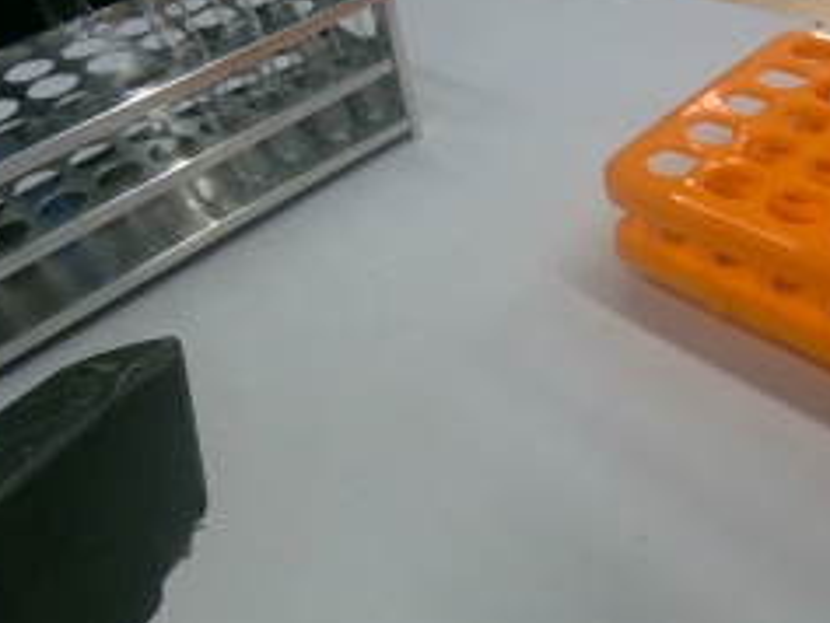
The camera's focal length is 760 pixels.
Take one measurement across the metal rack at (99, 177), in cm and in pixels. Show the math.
Physical size ≈ 11.4 cm
Endpoints: (19, 42), (157, 274)
Size in pixels = sqrt((157 - 19)^2 + (274 - 42)^2) = 270 px
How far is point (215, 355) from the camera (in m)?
0.281
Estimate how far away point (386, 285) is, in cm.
29.8
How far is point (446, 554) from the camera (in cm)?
21.4
